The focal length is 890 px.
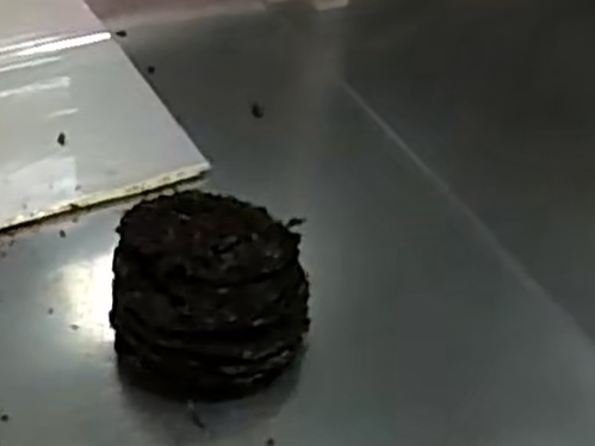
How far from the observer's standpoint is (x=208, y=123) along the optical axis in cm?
153.5

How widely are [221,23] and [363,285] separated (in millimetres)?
653

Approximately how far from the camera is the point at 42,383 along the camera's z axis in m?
0.888

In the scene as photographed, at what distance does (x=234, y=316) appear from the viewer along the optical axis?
85.5cm

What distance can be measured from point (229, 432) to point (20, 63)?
687 mm

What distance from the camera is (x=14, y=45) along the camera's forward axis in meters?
1.307

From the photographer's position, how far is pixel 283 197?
164.2 centimetres

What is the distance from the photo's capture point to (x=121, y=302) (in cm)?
90.5

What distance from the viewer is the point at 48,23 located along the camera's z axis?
1.501 metres

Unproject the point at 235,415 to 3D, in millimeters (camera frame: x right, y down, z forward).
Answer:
(-64, 192, 890)

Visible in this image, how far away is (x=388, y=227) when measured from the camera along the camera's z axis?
1675mm

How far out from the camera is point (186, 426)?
881 millimetres

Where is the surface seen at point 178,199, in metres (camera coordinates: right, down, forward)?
(-0.134, -0.026, 0.985)

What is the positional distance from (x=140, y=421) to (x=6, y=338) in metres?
0.176

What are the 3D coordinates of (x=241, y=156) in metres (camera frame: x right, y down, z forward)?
(-0.103, -0.117, 1.580)
